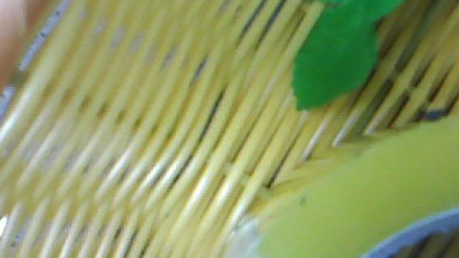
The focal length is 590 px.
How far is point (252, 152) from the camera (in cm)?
14.7
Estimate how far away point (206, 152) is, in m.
0.14
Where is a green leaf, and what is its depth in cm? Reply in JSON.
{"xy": [337, 58], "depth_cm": 13.1}
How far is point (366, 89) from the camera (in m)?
0.15
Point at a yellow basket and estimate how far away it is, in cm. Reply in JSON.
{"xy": [149, 127], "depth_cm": 12.6}
